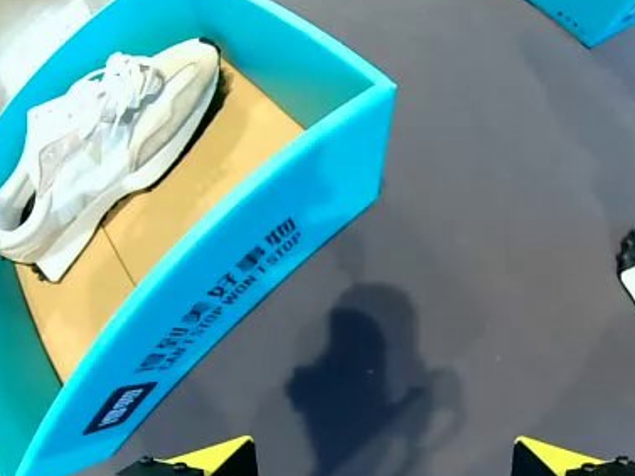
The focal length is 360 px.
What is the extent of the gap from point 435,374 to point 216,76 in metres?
0.335

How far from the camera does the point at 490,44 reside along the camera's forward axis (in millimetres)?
354

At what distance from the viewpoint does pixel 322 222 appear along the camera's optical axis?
0.255 metres

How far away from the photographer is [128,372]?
18.6cm

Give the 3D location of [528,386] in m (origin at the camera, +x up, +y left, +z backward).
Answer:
(-0.121, -0.175, -0.242)

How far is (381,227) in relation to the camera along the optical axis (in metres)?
0.295

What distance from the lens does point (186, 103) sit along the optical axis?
295mm

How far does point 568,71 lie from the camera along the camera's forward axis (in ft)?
1.108

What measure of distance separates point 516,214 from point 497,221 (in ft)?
0.070

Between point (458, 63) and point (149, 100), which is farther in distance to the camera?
point (458, 63)

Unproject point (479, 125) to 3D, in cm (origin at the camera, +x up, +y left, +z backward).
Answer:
(11.9, -15.3, -31.8)

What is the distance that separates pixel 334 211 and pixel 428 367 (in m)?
0.142

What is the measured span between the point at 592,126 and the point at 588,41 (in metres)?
0.174

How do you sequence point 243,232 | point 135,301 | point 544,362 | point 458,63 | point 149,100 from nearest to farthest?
1. point 135,301
2. point 243,232
3. point 544,362
4. point 149,100
5. point 458,63

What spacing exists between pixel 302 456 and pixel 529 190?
314 millimetres

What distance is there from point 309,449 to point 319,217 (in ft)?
0.595

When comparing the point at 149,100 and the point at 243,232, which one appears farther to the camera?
the point at 149,100

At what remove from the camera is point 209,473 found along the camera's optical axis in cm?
7.2

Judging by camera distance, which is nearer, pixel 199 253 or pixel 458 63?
pixel 199 253

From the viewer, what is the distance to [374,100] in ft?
0.557

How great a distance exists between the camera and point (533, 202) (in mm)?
289

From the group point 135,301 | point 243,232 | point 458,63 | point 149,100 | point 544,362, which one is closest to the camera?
point 135,301

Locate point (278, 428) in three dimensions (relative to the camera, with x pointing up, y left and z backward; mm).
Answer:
(-150, 36, -257)
